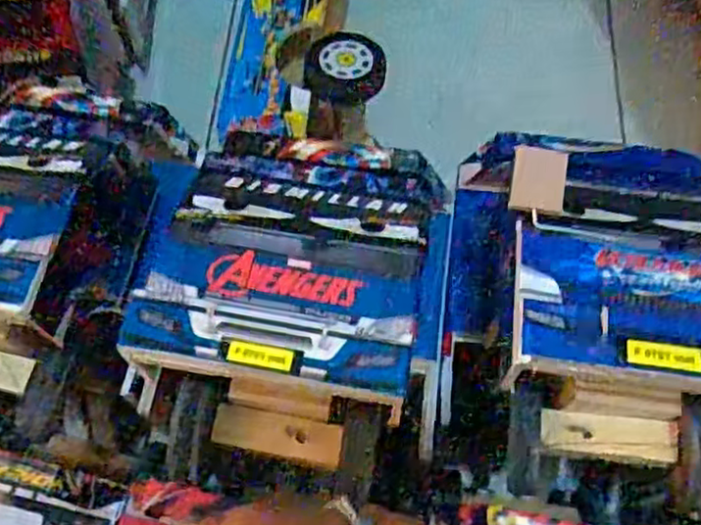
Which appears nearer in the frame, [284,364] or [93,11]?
[284,364]

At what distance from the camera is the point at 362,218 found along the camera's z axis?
277 millimetres

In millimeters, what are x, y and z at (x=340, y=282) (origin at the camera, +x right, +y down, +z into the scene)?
(-4, 7, 257)

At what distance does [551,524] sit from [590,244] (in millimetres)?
108

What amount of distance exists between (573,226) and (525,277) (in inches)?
1.18

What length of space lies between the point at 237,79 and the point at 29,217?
27.6cm

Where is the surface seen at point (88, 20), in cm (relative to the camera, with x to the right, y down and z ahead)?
(-20.3, -18.9, 55.5)

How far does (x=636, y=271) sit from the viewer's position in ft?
0.848

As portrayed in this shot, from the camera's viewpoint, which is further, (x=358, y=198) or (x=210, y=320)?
(x=358, y=198)

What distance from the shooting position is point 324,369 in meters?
0.237

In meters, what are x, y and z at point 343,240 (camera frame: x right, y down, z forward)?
(-0.003, -0.008, 0.267)

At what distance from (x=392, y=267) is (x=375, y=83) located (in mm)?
317

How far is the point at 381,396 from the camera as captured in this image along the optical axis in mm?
236

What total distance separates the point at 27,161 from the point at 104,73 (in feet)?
1.093

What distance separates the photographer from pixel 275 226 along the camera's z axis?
0.271m

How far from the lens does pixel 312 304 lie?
9.95 inches

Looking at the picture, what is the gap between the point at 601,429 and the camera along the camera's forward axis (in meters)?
0.287

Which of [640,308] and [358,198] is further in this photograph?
[358,198]

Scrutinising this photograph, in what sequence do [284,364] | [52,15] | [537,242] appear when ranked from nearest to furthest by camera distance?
[284,364] < [537,242] < [52,15]

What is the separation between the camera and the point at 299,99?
505mm

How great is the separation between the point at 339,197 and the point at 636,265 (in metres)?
0.115

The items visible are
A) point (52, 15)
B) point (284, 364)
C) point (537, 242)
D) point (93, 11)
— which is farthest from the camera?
point (93, 11)

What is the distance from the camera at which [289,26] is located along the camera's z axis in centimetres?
53.4
